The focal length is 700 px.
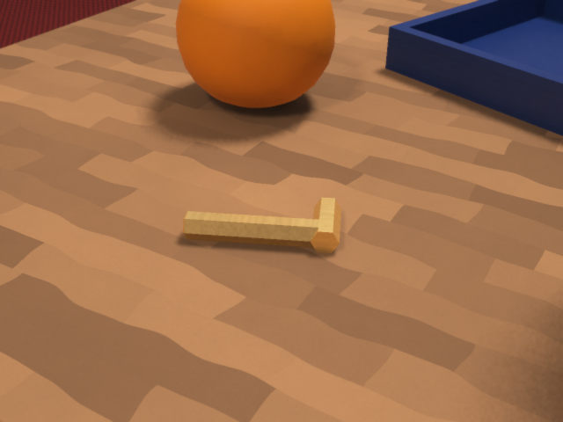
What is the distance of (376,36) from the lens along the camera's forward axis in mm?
384

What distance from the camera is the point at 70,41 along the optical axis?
1.218 feet

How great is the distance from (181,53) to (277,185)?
77 millimetres

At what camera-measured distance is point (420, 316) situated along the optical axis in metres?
0.189

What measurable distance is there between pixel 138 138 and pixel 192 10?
0.176 feet

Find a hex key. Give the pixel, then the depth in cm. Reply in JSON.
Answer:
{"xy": [269, 228], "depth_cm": 21.2}

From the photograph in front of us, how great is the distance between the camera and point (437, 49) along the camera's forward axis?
0.315m

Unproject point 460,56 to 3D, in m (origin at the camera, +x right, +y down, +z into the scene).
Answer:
(0.078, -0.068, 0.307)

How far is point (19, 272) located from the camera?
204mm

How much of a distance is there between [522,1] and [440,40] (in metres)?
0.102

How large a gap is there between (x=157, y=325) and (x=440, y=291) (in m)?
0.079

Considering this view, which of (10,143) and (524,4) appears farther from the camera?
(524,4)

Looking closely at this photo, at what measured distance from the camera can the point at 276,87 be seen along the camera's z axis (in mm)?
276

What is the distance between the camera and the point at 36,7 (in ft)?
8.055

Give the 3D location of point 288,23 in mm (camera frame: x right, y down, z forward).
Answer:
(3, -71, 264)

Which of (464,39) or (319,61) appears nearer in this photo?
(319,61)

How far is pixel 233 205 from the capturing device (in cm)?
23.6

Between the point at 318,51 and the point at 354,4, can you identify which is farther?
the point at 354,4
